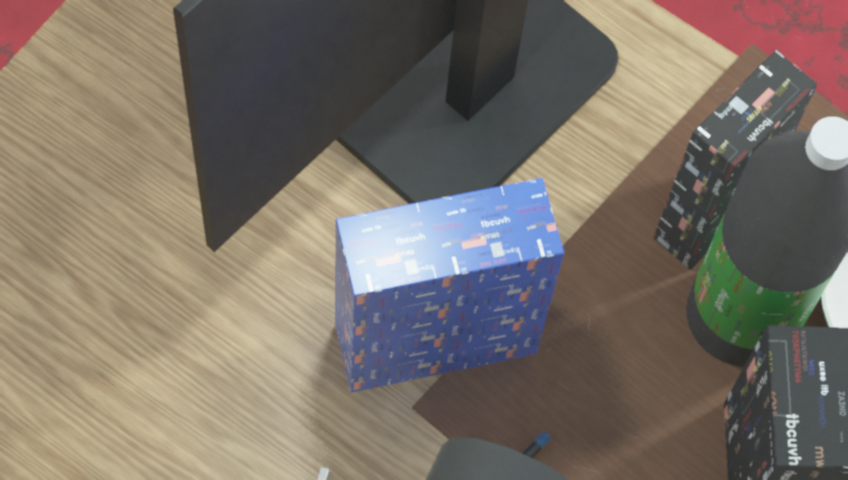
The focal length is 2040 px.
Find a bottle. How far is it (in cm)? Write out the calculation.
Location: (774, 242)
Opposite edges: (724, 214), (838, 265)
Size in the image = √((838 - 724)² + (265 - 214)²) = 125 px
Real size ≈ 8.6 cm
Distance = focal length × real size / size in the image = 2040 × 8.6 / 125 = 140.4 cm
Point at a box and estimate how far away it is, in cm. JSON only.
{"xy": [728, 153], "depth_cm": 141.6}
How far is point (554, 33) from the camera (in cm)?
165.7
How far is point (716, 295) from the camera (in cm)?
148.1
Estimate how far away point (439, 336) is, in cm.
146.6
